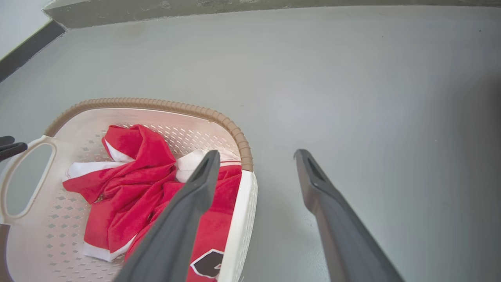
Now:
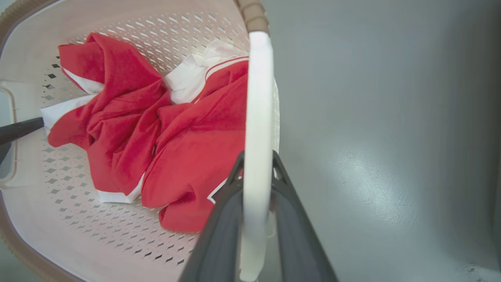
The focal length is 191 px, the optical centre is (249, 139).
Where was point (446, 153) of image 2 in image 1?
out of view
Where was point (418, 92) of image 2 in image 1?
[426, 189]
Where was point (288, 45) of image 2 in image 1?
[253, 107]
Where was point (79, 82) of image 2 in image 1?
moved
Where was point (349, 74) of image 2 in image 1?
[328, 152]
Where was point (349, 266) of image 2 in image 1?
out of view
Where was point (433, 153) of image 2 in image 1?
out of view
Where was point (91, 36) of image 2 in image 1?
moved
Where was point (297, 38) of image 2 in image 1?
[265, 101]
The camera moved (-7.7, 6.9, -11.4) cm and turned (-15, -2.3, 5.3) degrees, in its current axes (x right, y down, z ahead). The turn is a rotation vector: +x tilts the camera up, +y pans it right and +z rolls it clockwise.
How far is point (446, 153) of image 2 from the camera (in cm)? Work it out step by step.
Match in image 1: out of view, so can't triangulate
Depth by eye ≈ 32.1 cm
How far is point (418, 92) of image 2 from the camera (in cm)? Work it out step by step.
Match in image 1: (426, 189)
Lens distortion: too large to triangulate
Depth by eye ≈ 34.6 cm
